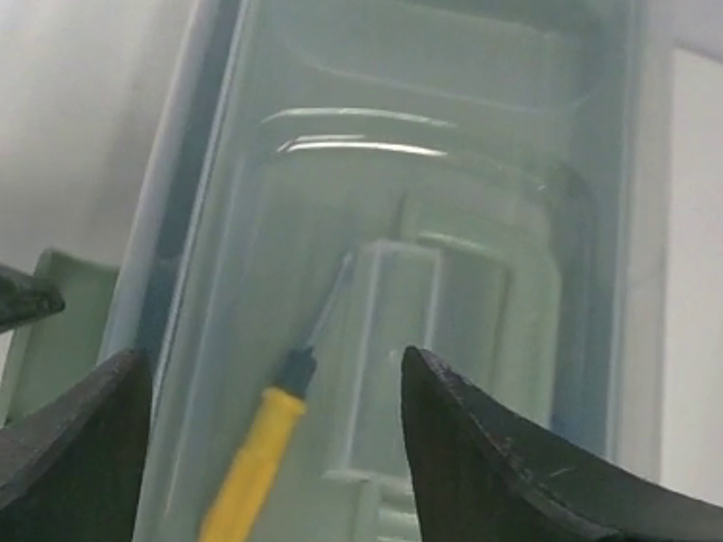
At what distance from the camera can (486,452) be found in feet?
0.29

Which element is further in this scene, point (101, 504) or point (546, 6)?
point (546, 6)

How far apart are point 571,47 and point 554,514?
0.978 ft

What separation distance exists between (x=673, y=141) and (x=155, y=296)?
434mm

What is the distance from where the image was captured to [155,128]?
50.6 cm

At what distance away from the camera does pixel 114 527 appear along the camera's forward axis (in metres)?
0.11

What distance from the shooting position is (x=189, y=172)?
28.3 centimetres

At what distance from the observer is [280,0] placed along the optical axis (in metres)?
0.30

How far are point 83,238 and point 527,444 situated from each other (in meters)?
0.43

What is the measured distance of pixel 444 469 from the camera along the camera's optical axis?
0.11 m

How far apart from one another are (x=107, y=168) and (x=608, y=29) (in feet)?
1.07

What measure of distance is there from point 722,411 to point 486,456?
18.87 inches

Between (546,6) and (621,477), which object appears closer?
(621,477)

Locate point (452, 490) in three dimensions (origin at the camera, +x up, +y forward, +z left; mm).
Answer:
(-30, 104, -12)

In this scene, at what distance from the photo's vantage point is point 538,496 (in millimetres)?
76

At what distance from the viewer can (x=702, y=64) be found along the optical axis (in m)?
0.58

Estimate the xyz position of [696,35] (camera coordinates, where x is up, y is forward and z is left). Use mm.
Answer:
(170, 554, -240)

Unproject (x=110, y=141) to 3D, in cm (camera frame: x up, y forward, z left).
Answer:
(9.2, 49.7, 17.6)

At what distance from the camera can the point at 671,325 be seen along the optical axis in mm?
520

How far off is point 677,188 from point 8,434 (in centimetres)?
54.1
